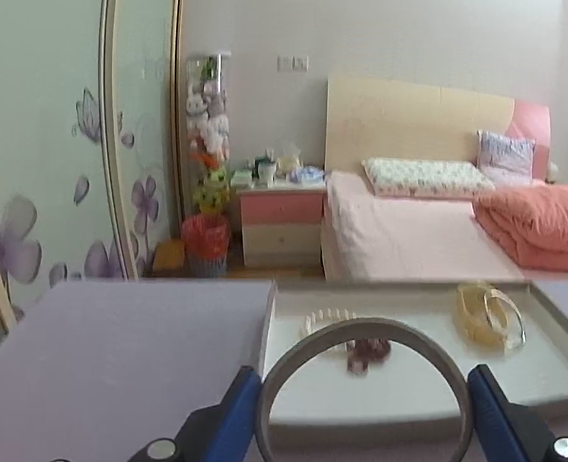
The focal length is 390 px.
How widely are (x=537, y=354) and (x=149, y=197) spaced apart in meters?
1.826

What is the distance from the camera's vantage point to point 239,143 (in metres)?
2.269

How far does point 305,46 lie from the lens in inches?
81.56

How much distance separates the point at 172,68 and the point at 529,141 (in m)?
2.234

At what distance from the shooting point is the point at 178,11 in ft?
6.419

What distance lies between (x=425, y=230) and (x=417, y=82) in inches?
44.31

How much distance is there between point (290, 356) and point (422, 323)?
318 millimetres

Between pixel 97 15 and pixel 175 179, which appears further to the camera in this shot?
pixel 175 179

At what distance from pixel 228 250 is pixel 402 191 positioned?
102.6cm

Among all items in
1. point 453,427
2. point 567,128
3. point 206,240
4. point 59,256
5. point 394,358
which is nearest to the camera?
point 453,427

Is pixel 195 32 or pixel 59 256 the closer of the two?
pixel 59 256

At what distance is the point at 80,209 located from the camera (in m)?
1.227

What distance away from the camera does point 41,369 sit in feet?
1.118

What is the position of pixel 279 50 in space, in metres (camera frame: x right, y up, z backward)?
(-0.068, 1.043, -2.080)

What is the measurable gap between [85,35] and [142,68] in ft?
1.765

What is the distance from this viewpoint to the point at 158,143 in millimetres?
1964

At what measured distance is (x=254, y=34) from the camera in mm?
2050

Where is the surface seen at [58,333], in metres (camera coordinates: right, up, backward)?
(-0.282, -0.110, -0.403)

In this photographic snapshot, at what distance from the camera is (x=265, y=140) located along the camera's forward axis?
2.261 meters

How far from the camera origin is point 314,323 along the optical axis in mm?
402

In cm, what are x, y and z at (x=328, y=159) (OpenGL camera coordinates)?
(24.9, 41.6, -221.4)

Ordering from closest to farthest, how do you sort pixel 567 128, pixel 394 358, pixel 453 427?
pixel 453 427, pixel 394 358, pixel 567 128
